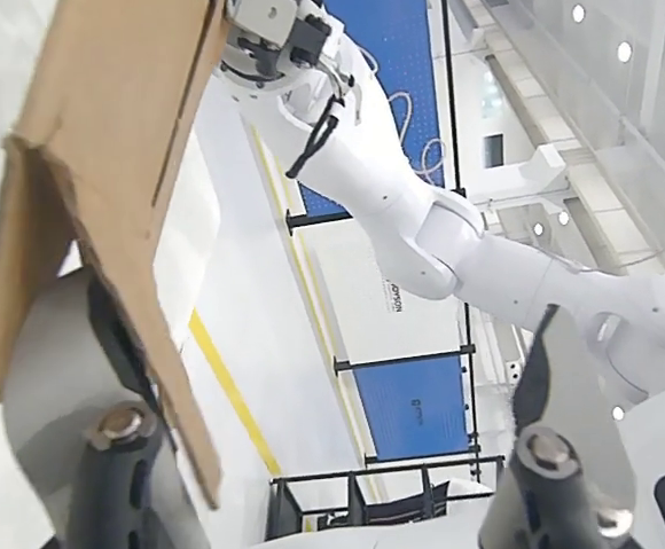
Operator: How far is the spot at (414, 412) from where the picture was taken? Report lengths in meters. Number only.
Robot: 4.171
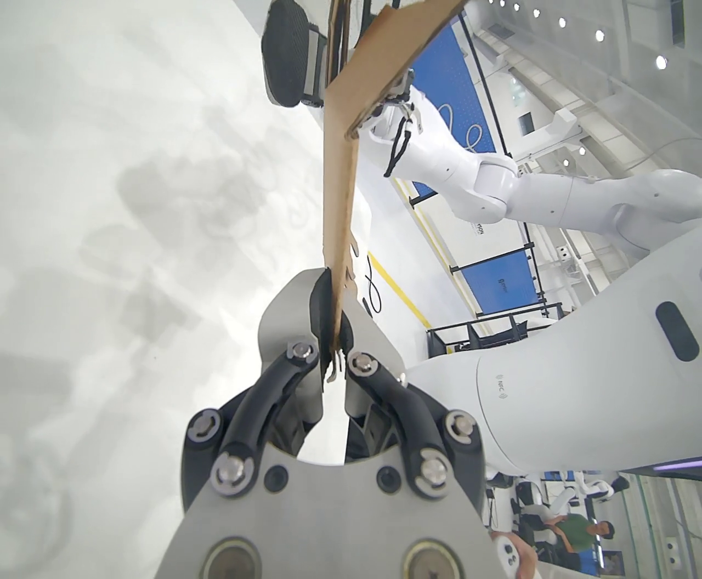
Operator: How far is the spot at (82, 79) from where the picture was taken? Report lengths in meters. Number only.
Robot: 0.212
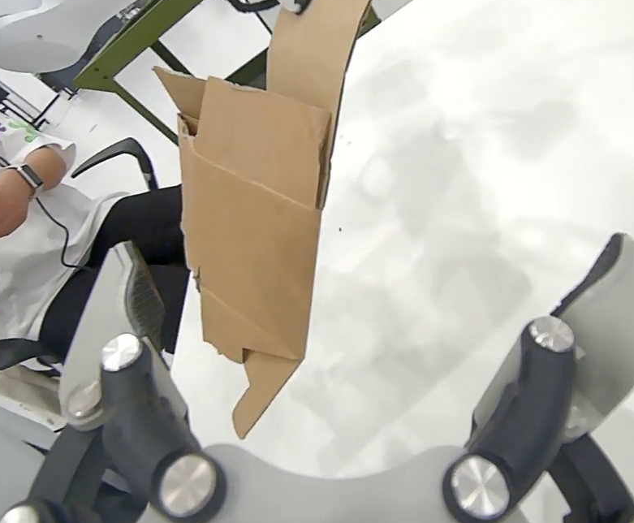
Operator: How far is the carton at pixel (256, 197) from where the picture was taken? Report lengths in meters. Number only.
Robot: 0.170
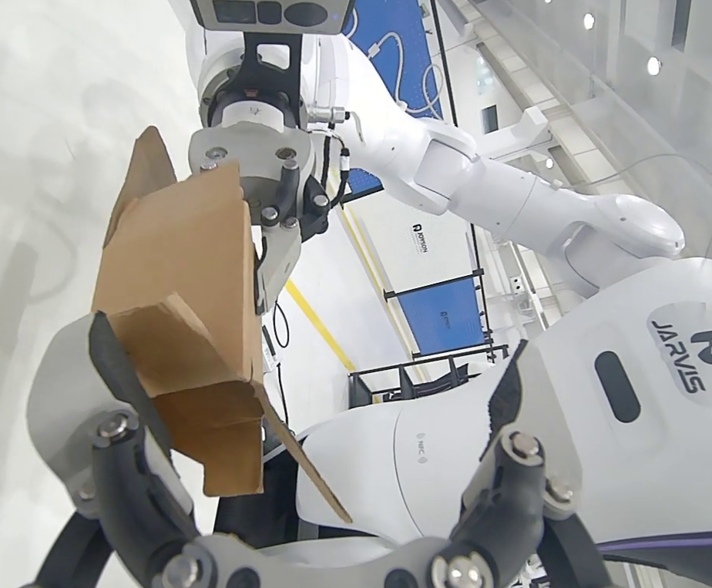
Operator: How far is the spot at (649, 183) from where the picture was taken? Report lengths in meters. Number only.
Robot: 4.088
